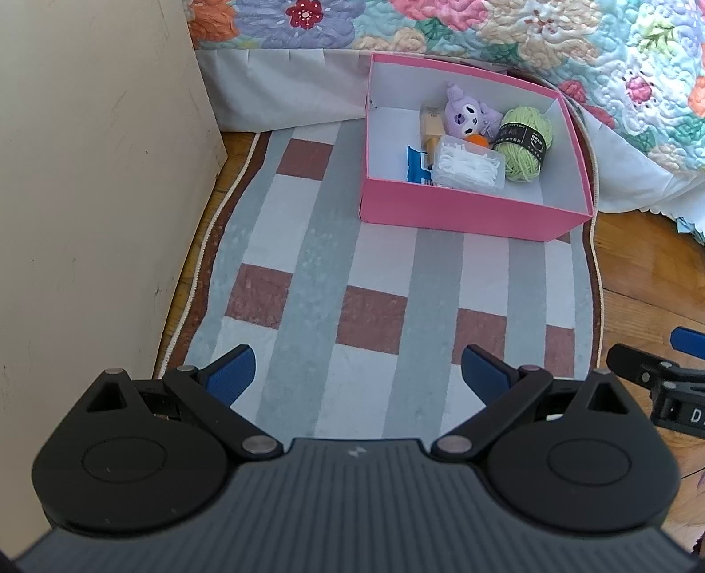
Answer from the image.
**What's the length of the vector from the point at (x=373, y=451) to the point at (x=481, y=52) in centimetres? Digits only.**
49.0

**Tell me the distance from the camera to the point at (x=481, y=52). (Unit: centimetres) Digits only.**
34.9

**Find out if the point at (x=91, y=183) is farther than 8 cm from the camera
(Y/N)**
Y

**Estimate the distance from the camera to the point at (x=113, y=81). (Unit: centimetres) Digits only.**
16.8

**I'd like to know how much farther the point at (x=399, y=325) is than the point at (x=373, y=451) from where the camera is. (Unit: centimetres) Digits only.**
31.0

